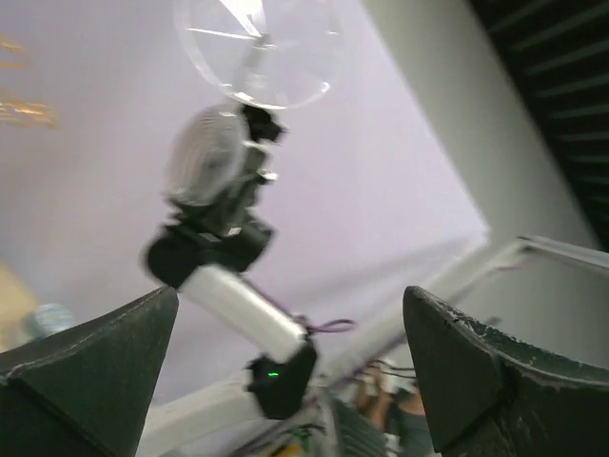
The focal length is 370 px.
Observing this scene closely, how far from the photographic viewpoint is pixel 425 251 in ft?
3.09

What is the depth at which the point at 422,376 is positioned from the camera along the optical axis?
123 millimetres

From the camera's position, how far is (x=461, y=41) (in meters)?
2.11

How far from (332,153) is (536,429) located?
32.22 inches

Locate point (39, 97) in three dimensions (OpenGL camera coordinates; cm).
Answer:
(-54.0, 26.8, -73.2)

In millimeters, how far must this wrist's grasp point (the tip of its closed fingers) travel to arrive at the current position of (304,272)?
758

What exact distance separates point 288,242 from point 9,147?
1.996 ft

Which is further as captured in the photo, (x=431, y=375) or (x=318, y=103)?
(x=318, y=103)

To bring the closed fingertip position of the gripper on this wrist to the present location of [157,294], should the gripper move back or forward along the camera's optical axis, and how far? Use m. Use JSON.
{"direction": "back", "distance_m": 0.019}

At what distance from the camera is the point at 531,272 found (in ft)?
7.29

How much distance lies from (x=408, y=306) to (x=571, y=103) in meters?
2.39

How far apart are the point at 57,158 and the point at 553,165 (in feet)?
8.43

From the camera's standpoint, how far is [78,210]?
77.3 cm

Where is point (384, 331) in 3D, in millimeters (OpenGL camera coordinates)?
(178, -235, -871)

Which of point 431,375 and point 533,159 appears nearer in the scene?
point 431,375

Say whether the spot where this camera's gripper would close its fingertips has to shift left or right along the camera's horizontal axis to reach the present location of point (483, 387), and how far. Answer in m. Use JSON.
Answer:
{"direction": "right", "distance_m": 0.047}

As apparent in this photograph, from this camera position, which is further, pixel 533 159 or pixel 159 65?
pixel 533 159

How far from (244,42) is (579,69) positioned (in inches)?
82.04

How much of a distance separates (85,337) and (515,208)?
258.5 centimetres

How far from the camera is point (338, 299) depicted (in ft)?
3.06

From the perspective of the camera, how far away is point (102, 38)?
2.392ft

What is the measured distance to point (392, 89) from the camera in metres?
0.84

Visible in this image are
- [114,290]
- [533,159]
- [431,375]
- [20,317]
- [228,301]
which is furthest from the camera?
[533,159]

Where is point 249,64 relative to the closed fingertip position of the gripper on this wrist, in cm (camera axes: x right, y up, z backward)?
(-5.7, 20.9, -25.7)

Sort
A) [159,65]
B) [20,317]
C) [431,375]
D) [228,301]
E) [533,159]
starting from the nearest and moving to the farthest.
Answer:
[431,375] < [228,301] < [20,317] < [159,65] < [533,159]

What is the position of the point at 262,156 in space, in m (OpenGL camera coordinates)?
(-0.051, 0.082, -0.403)

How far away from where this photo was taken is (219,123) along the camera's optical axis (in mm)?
363
